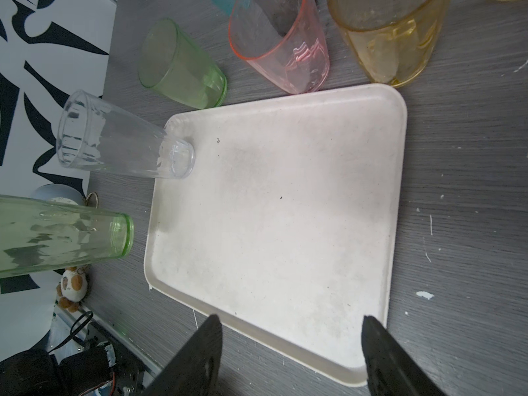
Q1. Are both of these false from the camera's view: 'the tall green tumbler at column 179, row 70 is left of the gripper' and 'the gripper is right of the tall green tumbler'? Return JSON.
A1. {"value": "no"}

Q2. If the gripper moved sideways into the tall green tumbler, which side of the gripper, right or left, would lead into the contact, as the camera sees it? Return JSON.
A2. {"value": "left"}

